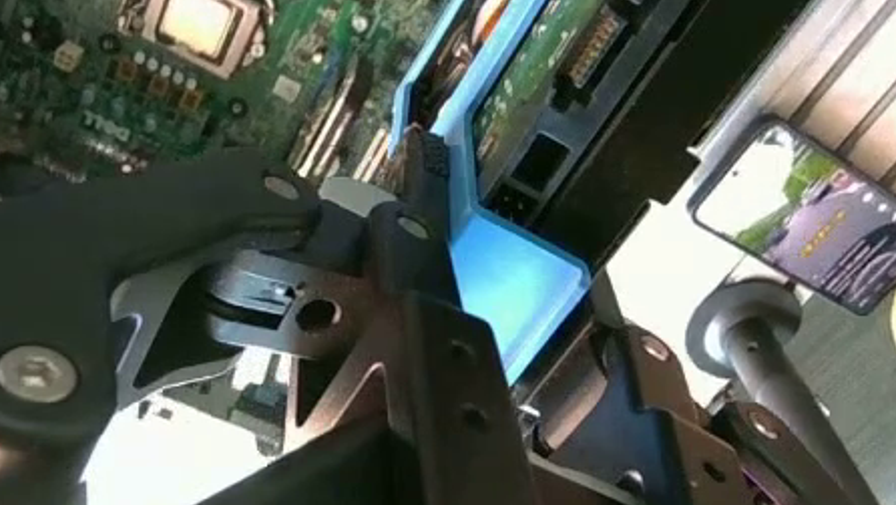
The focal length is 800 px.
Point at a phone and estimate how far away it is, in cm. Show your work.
Pixel: (786, 202)
Endpoints: (783, 272), (850, 167)
Span in the image = √((850 − 783)² + (272 − 167)²) = 125 px
Actual span ≈ 7.7 cm
Distance = focal length × actual span / span in the image = 800 × 7.7 / 125 = 49.3 cm
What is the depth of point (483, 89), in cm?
15.5
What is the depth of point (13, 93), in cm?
44.0
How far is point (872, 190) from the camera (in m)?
0.487
